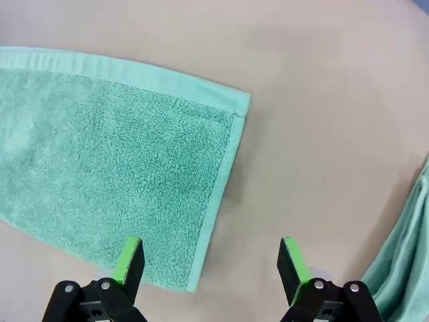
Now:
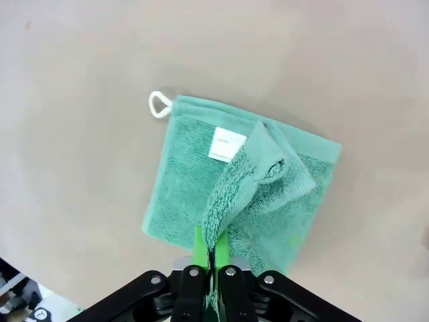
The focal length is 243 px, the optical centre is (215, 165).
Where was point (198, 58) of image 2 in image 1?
[61, 10]
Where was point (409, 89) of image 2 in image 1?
[327, 66]
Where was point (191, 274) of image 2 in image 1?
on the gripper
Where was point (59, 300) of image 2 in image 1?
out of view
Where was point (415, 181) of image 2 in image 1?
[326, 198]
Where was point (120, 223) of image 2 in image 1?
out of view
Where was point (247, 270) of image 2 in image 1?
on the gripper
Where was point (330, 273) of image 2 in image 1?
[186, 305]
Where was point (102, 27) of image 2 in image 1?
out of view
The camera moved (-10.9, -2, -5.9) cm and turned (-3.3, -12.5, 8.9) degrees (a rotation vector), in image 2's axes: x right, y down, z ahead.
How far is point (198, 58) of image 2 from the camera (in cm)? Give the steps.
Same point in image 1: (61, 10)
Lens distortion: too large to triangulate
Depth ≈ 24.0 cm
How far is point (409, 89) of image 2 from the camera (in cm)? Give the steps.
Same point in image 1: (327, 66)
Lens distortion: too large to triangulate
Depth ≈ 20.3 cm
